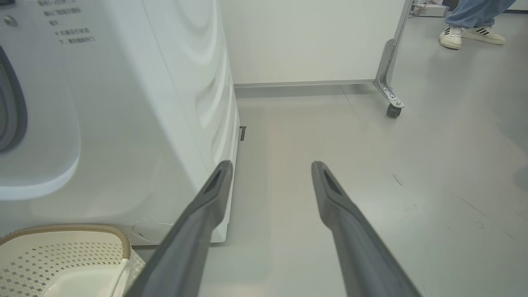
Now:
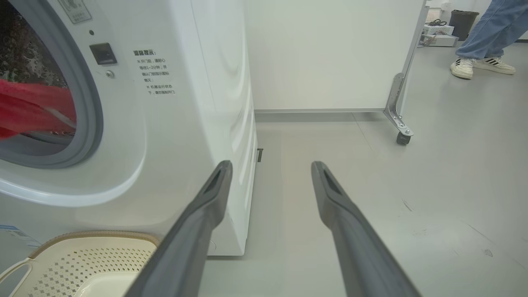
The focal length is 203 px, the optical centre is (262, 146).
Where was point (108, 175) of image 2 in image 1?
[48, 161]
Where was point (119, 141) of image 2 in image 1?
[48, 116]
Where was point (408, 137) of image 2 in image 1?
[399, 110]
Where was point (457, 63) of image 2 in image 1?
[446, 32]
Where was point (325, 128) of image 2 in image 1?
[312, 102]
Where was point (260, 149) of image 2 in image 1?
[242, 127]
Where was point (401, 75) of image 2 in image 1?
[392, 42]
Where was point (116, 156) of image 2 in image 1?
[50, 136]
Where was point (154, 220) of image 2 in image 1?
[115, 211]
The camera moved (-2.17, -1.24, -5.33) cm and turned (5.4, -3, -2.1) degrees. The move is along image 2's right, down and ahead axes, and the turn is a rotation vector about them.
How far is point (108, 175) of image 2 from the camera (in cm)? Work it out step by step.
In image 1: (48, 161)
Lens distortion: too large to triangulate
Depth by eye ≈ 31.9 cm
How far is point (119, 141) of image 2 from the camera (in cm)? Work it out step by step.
In image 1: (48, 116)
Lens distortion: too large to triangulate
Depth by eye ≈ 27.6 cm
